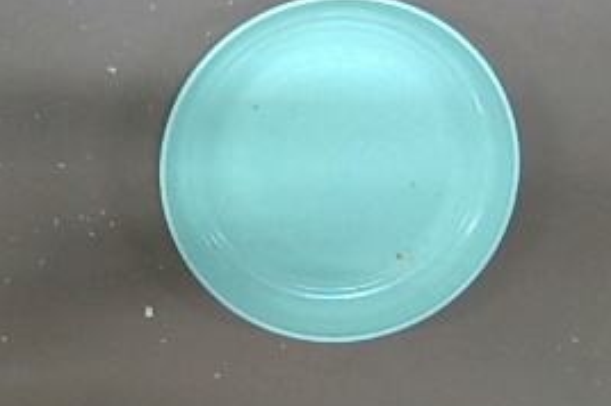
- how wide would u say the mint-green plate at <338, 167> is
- 198 millimeters
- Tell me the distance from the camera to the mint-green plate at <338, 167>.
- 505 millimeters
